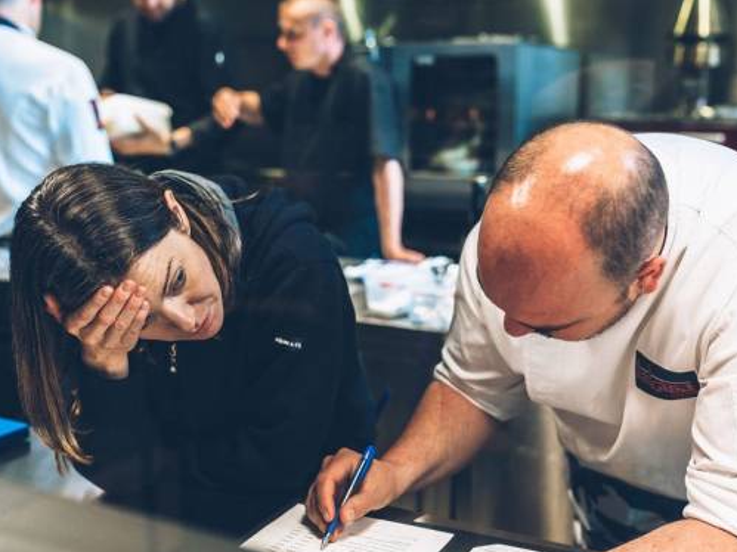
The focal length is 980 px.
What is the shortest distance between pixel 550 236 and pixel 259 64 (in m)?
3.27

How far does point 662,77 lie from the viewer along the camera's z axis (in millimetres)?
3447

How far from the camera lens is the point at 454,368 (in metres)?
1.35

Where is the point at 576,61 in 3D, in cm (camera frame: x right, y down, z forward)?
(76, -78, 356)

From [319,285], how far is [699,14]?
2.42 metres

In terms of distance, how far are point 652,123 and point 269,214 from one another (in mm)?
2080

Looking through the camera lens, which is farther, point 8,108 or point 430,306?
point 430,306

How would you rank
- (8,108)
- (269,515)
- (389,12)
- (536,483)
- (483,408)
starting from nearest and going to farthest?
(269,515) < (483,408) < (8,108) < (536,483) < (389,12)

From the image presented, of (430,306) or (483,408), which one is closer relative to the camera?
(483,408)

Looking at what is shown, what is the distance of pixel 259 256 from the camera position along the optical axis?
1.21 metres

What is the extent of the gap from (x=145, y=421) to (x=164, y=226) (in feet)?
0.83

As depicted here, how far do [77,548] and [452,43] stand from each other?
10.2 feet

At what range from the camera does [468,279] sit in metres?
1.31

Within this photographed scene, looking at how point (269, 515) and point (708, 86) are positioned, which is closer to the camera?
point (269, 515)

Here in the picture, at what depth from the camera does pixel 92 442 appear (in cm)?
114

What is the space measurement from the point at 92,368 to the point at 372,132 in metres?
1.66

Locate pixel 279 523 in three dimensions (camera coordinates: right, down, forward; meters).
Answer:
(-0.10, 0.27, 1.08)

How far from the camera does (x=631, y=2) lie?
3502 millimetres

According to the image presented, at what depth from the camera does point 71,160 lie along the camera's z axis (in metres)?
1.49

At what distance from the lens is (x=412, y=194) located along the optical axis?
3.27 meters

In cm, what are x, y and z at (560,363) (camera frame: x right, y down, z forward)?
(24, 11, 123)

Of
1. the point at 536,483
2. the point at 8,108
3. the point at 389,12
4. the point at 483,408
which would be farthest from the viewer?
the point at 389,12

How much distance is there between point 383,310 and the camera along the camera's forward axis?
2051 mm
